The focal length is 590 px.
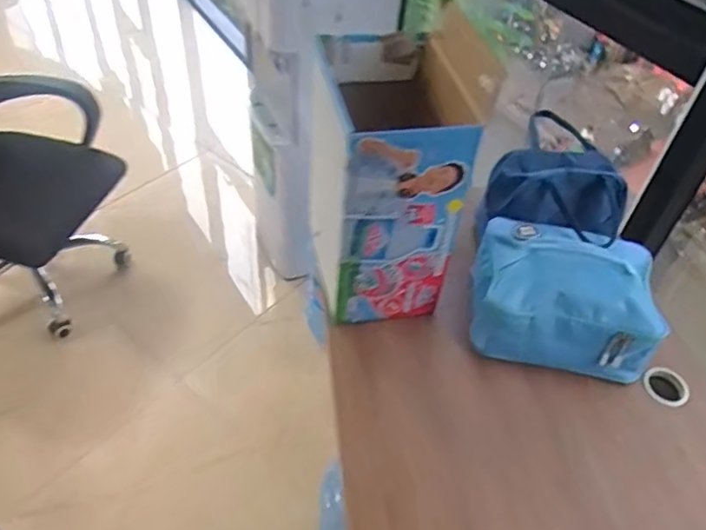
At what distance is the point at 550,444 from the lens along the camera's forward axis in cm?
85.9

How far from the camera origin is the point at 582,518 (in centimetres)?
79.4

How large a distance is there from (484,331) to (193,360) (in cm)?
113.7

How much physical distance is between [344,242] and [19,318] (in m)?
1.404

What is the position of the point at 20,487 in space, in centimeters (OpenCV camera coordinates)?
(-83.7, 56.1, 148.4)

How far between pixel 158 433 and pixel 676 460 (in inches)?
49.92

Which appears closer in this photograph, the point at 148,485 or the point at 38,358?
the point at 148,485

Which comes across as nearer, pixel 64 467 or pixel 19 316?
pixel 64 467

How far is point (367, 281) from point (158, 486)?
972 millimetres

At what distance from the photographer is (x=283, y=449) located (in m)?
1.548

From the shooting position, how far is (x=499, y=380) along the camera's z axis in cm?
91.9

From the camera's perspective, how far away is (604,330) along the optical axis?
2.831 feet

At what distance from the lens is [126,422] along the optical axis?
162.6 centimetres

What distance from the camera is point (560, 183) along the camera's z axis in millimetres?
966

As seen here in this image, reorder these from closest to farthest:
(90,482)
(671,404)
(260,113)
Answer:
(671,404)
(90,482)
(260,113)

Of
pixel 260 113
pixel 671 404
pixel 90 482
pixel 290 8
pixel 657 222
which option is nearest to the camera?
pixel 671 404

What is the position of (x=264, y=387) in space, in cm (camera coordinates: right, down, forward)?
(-25.5, 35.4, 169.6)

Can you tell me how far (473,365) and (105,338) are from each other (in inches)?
51.98

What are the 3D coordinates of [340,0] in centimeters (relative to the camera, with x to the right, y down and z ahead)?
(-2.9, -63.2, 140.7)

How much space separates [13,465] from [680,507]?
4.994 feet

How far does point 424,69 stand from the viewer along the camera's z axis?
2.942ft

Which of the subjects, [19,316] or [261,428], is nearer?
[261,428]

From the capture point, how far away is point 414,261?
2.863 ft
